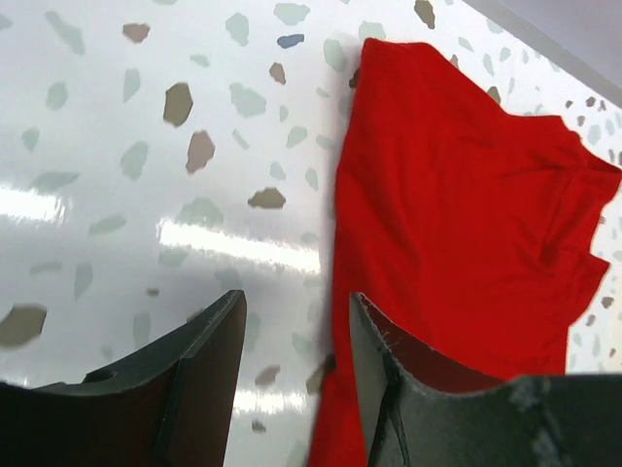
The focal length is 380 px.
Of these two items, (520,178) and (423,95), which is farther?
(520,178)

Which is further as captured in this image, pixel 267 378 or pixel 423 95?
pixel 423 95

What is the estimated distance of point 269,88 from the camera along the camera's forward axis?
19.3 cm

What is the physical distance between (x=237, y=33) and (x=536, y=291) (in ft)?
0.86

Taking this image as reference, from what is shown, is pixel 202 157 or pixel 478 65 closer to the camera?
pixel 202 157

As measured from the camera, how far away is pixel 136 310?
166 millimetres

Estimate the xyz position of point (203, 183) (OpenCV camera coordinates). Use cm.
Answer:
(-5.4, -2.5, 17.9)

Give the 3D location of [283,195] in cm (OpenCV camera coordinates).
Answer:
(-1.8, -2.2, 19.7)

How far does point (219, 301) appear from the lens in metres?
0.13

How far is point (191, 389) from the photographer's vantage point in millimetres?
80

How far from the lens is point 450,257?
0.24 meters

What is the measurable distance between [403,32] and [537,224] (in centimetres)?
16.5

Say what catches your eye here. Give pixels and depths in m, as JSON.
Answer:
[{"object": "red t-shirt", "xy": [457, 195], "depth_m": 0.245}]

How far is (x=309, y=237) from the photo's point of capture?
0.668 feet

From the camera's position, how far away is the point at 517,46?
27.9 cm

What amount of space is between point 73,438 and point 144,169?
141mm

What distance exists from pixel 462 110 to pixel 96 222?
0.22 metres

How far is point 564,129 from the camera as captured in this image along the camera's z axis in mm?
290
